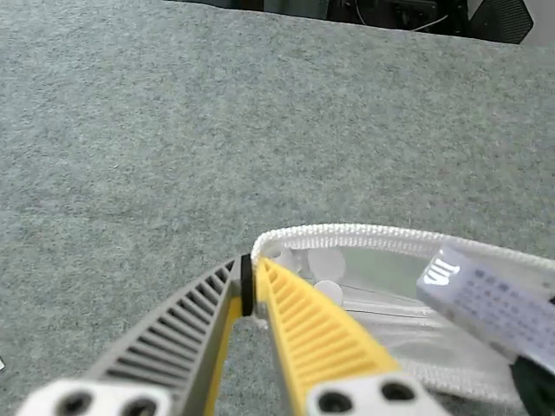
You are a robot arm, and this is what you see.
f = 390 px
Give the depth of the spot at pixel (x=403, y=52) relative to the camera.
384 mm or so.
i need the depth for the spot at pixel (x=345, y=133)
Roughly 348 mm.
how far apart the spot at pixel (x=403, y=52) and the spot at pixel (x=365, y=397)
Close to 380 mm.
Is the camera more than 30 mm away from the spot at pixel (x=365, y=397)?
Yes.
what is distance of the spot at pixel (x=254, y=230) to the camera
311 mm or so.
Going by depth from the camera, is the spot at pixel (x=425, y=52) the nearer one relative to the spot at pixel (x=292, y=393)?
No.
